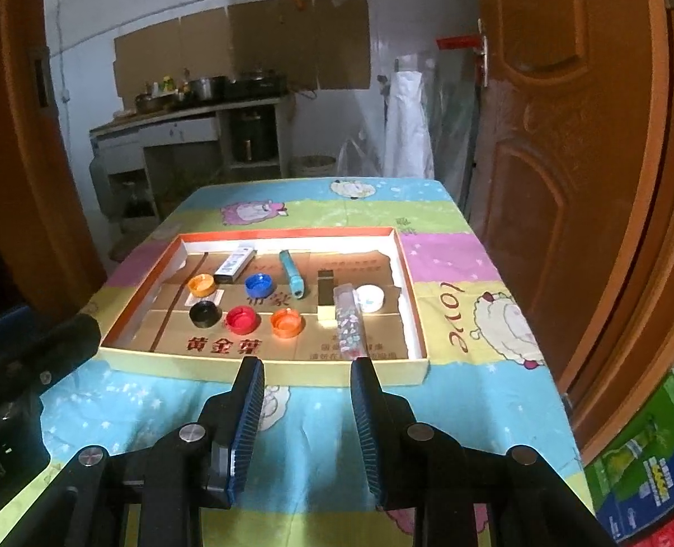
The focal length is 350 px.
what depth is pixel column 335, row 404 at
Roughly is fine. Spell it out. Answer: two hundred sixty-two millimetres
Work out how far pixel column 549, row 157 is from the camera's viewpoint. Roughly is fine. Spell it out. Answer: six hundred thirty-seven millimetres
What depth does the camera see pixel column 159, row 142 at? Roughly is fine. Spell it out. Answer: one thousand six hundred fifty-four millimetres
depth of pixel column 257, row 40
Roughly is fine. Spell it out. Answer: one thousand seven hundred eighty-six millimetres
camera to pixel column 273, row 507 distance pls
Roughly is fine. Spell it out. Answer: one hundred eighty-nine millimetres
